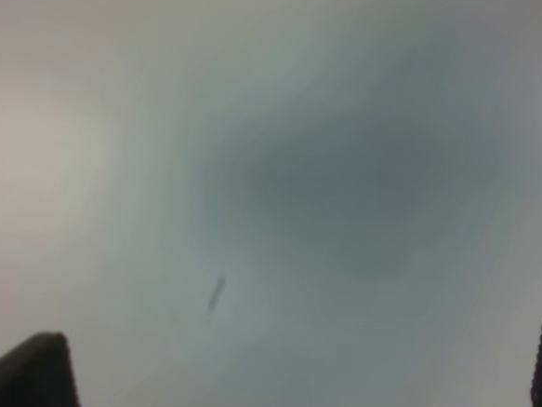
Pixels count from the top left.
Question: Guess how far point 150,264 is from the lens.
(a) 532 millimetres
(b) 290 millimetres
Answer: (b)

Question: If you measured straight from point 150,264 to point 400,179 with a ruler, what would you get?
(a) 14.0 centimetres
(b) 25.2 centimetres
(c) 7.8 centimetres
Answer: (a)

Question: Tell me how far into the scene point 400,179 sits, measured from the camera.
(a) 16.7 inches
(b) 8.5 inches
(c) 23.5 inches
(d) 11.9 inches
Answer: (d)

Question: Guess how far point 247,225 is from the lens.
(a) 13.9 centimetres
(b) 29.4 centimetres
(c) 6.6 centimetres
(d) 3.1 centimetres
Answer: (b)

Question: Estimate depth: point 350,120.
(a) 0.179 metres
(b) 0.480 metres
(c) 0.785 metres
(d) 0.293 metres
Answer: (d)

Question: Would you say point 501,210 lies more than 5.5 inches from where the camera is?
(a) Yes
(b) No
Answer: (a)

